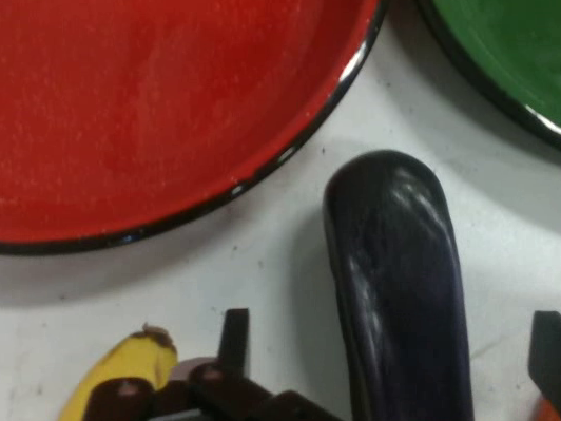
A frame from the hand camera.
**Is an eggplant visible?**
yes

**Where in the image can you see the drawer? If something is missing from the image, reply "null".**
null

